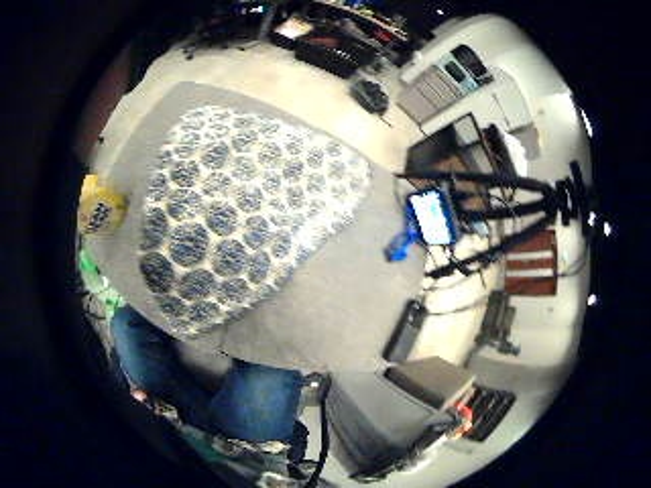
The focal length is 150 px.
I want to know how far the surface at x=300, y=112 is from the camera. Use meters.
0.862 m.
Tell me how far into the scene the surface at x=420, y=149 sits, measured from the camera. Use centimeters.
112.2 cm.
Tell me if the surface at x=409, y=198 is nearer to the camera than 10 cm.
No.
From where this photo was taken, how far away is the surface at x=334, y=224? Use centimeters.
24.5 cm.
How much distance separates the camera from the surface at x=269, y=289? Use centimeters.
18.1 cm.
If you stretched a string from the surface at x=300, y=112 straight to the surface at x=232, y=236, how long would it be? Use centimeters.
110.9 cm.
